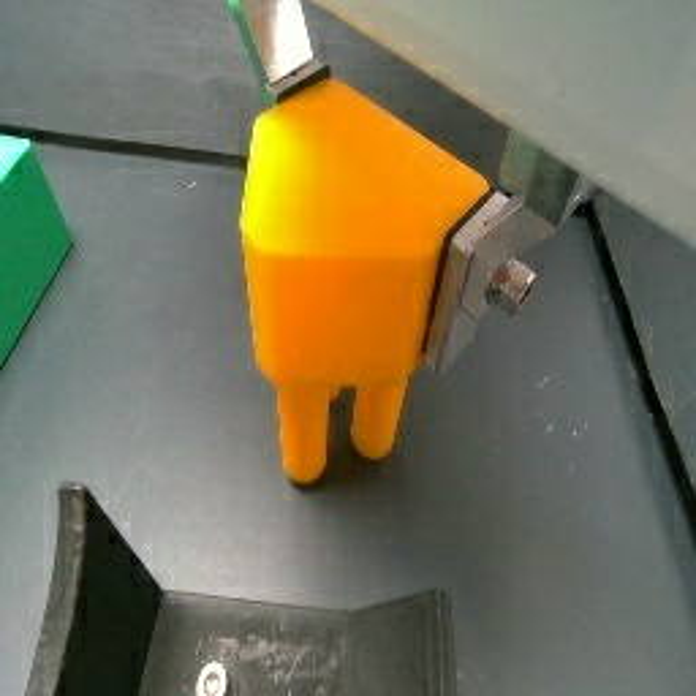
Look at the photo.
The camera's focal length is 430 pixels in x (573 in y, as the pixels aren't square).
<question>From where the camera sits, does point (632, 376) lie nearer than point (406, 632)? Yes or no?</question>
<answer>No.</answer>
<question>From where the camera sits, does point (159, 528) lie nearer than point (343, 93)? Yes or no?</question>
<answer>No.</answer>
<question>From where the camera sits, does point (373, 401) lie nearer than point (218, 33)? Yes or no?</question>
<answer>Yes.</answer>
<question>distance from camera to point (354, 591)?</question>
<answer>Around 16.7 cm.</answer>
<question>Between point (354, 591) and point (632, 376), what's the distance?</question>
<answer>Around 17.2 cm.</answer>
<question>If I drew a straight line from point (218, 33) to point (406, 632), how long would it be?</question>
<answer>Around 28.1 cm.</answer>
